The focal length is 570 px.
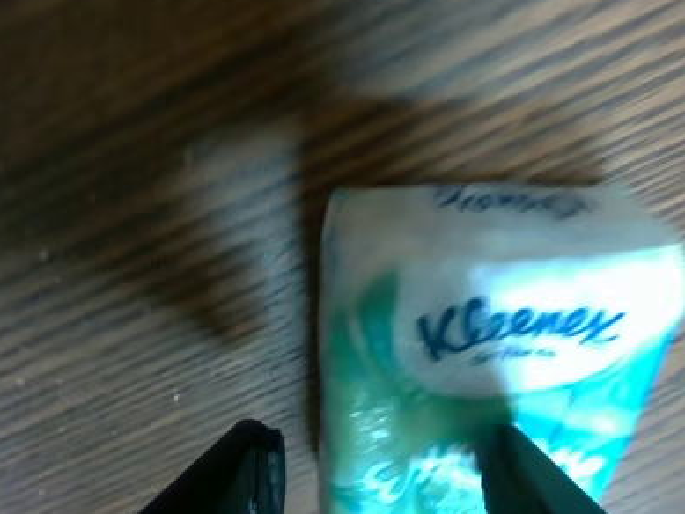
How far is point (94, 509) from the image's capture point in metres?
0.127

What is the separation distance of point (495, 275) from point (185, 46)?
0.052 meters

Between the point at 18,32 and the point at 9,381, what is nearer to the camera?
the point at 18,32

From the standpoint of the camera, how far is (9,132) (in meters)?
0.081

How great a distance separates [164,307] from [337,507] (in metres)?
0.046

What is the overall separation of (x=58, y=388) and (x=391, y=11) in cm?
8.7

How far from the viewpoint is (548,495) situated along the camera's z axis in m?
0.067

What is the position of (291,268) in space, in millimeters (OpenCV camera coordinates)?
(-9, 2, 100)

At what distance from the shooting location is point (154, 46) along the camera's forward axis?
0.077m

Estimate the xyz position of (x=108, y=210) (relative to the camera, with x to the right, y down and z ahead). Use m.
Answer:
(-0.036, -0.007, 0.089)

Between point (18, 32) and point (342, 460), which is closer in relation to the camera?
point (18, 32)

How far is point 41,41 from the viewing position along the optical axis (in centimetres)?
7.5

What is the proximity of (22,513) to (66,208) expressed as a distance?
2.98 inches

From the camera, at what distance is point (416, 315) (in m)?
0.078

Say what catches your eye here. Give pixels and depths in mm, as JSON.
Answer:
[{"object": "pack", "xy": [499, 328], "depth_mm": 78}]

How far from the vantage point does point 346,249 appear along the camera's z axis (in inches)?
3.24

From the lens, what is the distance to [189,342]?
0.106 m

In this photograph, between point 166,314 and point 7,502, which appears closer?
point 166,314
